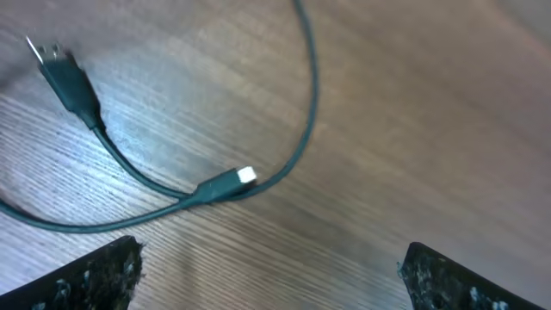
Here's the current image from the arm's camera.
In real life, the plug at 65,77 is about 53 mm long.
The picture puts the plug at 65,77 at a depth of 143 mm.
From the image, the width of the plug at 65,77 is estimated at 17 mm.
